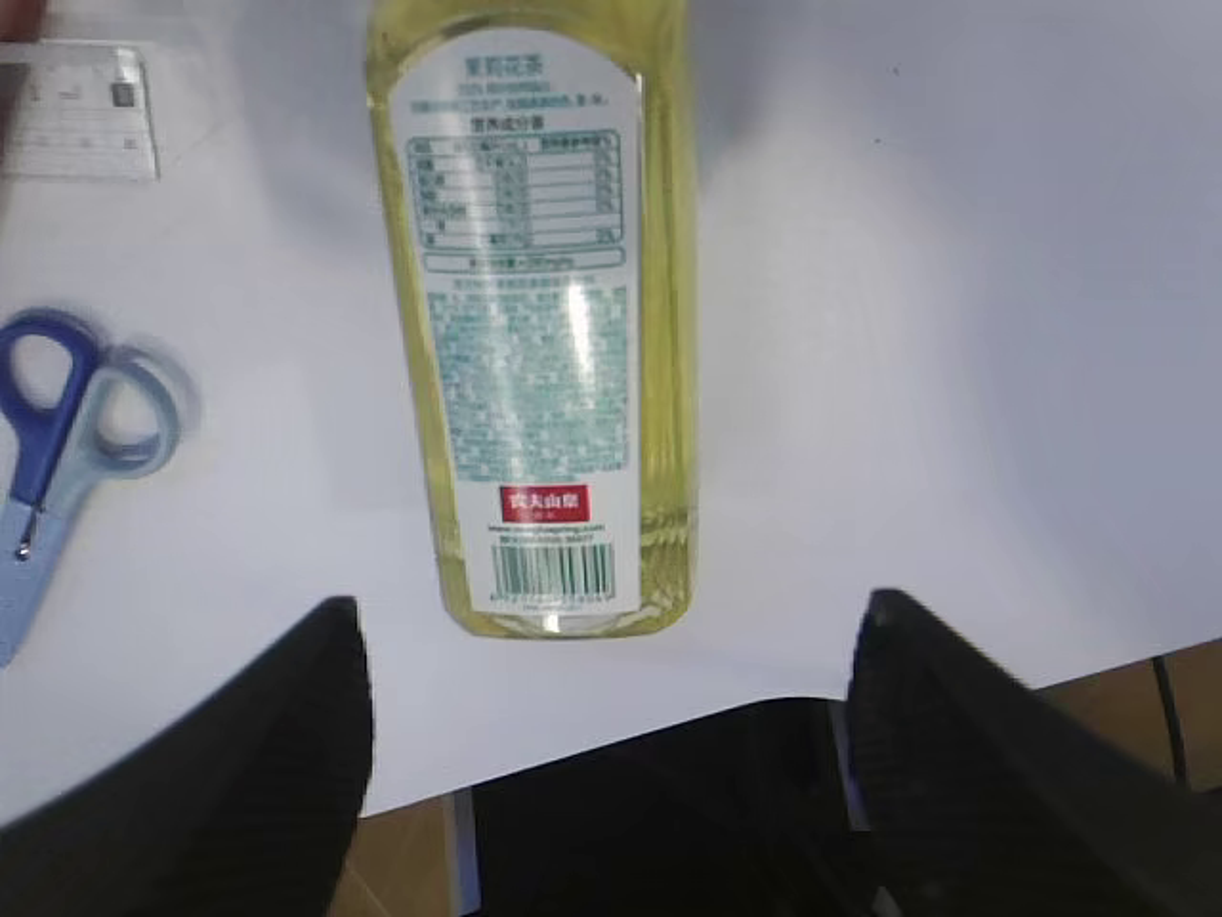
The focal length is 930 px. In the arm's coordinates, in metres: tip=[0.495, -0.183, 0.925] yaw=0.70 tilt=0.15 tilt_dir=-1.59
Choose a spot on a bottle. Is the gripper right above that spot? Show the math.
Bottle: pixel (533, 304)
Where the gripper would land: (637, 366)
Error right in the image: about -0.020 m
Error up in the image: about 0.013 m
Image right, in the arm's axes = (cos(yaw), sin(yaw)) = (cos(0.70), sin(0.70)) = (0.765, 0.644)
Image up, in the arm's axes = (-sin(yaw), cos(yaw)) = (-0.644, 0.765)
Move = error right * image right + error up * image up = -0.020 * (0.765, 0.644) + 0.013 * (-0.644, 0.765) = (-0.024, -0.003) m
New position = tip + move = (0.495, -0.183) + (-0.024, -0.003) = (0.471, -0.186) m
Distance to move = sqrt((-0.024)^2 + (-0.003)^2) = 0.024 m
Lined up (within 0.02 m)? 0.024 >= 0.02, so no
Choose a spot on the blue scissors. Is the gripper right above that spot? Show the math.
Blue scissors: pixel (60, 419)
Where the gripper would land: (637, 366)
Error right in the image: about -0.159 m
Error up in the image: about -0.048 m
Image right, in the arm's axes = (cos(yaw), sin(yaw)) = (cos(0.70), sin(0.70)) = (0.765, 0.644)
Image up, in the arm's axes = (-sin(yaw), cos(yaw)) = (-0.644, 0.765)
Move = error right * image right + error up * image up = -0.159 * (0.765, 0.644) + (-0.048) * (-0.644, 0.765) = (-0.091, -0.139) m
New position = tip + move = (0.495, -0.183) + (-0.091, -0.139) = (0.404, -0.322) m
Distance to move = sqrt((-0.091)^2 + (-0.139)^2) = 0.166 m
Lined up (within 0.02 m)? 0.166 >= 0.02, so no
